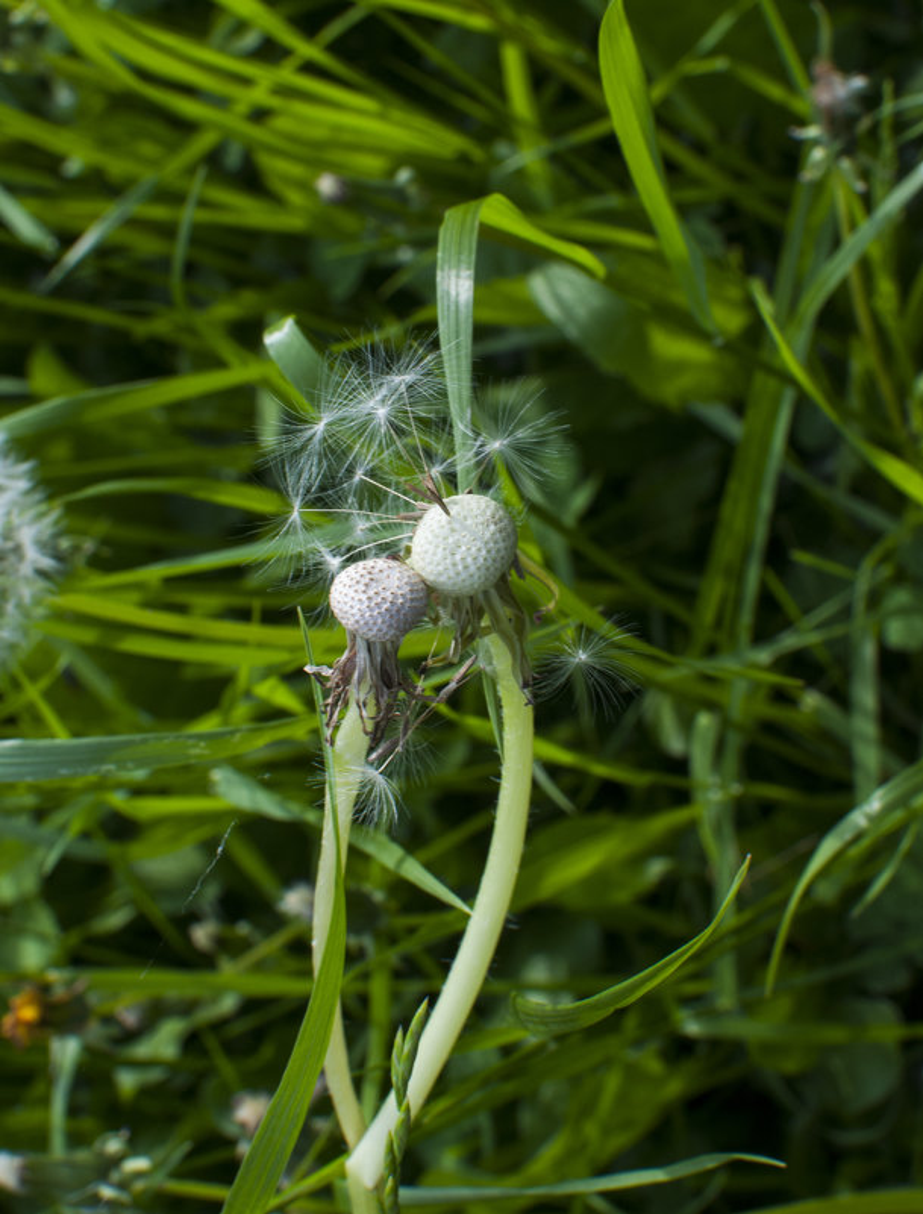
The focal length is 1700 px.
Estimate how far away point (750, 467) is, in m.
0.302
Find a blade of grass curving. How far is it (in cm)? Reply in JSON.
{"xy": [294, 1081], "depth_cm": 20.9}
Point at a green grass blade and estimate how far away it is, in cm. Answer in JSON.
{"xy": [579, 1185], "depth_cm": 23.6}
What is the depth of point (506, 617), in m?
0.198
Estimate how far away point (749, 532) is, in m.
0.310
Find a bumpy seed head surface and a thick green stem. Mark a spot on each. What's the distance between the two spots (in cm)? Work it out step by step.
Bumpy seed head surface: at (464, 544), depth ≈ 18.8 cm
Thick green stem: at (478, 926), depth ≈ 20.7 cm
Difference in the image plane ≈ 4.6 cm
Depth difference = 20.7 - 18.8 = 1.9 cm
Total distance = √(difference in the image plane² + depth difference²) = √(4.6² + 1.9²) = 5.0 cm
